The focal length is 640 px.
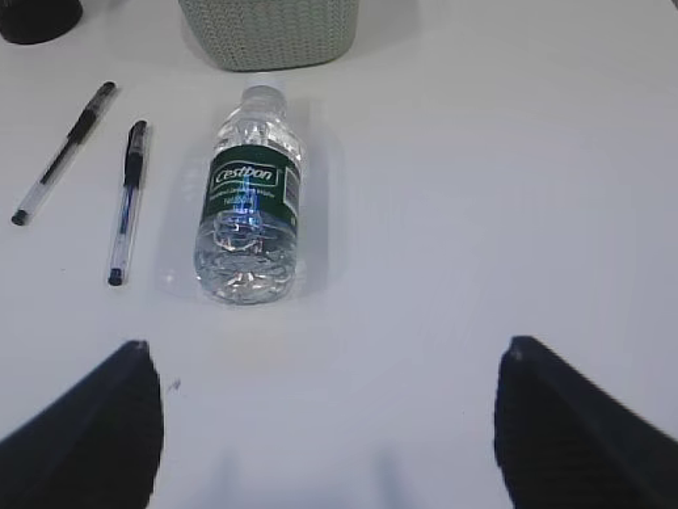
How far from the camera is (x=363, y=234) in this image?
421 mm

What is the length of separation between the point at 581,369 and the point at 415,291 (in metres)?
0.100

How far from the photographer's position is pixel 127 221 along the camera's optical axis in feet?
1.453

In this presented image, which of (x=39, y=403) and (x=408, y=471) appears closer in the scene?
(x=408, y=471)

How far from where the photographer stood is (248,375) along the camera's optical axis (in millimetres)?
368

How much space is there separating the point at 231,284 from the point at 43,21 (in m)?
0.366

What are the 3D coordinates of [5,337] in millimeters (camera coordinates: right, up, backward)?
(-204, -51, -398)

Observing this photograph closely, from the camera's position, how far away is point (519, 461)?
11.0 centimetres

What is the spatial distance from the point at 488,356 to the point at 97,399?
0.295 m

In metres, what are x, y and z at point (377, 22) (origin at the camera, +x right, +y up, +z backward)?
(0.034, 0.204, -0.560)

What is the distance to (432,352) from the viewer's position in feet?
1.203

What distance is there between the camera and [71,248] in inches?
17.18

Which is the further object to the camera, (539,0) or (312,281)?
(539,0)

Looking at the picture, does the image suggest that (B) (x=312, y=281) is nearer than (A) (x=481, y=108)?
Yes

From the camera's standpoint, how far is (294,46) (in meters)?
0.510

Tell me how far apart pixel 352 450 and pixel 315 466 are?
0.067 ft

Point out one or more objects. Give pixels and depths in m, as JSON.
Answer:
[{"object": "toppled bottle", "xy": [252, 202], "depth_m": 0.369}]

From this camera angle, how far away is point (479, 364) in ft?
1.180
